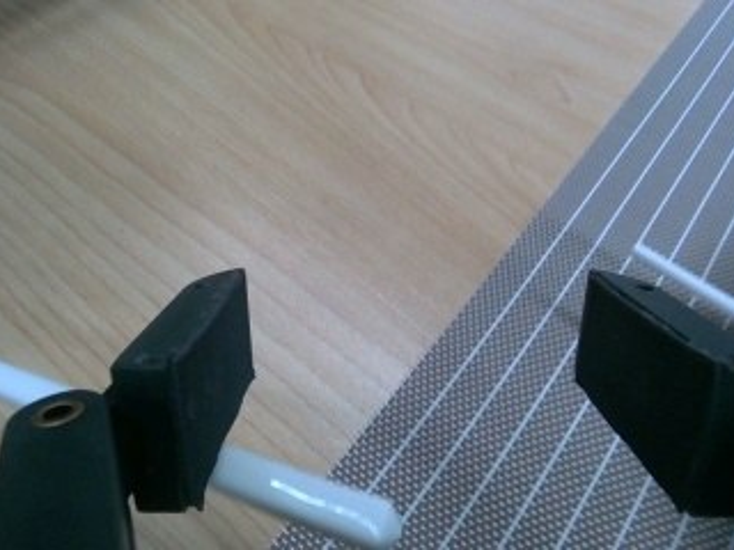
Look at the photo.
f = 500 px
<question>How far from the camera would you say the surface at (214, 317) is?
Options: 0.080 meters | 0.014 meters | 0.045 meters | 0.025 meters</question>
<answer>0.080 meters</answer>
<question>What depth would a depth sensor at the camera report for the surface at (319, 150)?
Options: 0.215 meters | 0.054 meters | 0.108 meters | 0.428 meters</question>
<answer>0.215 meters</answer>
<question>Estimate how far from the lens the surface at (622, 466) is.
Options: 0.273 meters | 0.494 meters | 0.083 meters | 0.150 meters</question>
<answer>0.150 meters</answer>
